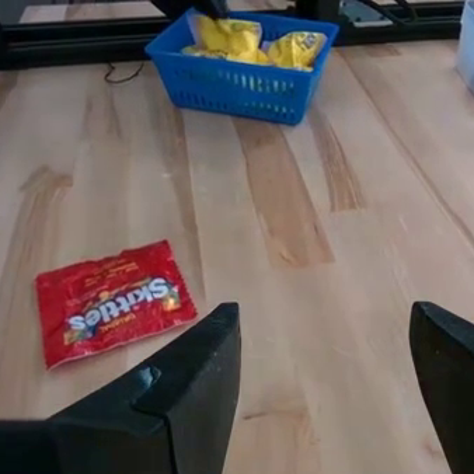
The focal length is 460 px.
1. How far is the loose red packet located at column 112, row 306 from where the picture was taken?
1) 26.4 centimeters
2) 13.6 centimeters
1
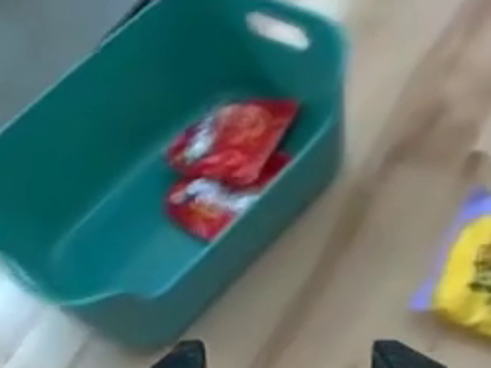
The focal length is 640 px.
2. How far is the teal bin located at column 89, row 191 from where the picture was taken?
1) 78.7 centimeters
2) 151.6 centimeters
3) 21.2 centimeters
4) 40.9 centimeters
4
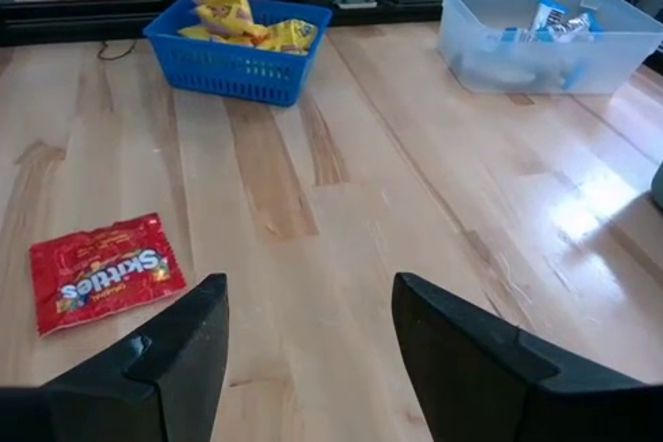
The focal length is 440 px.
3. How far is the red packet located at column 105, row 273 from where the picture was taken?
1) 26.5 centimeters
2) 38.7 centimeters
1
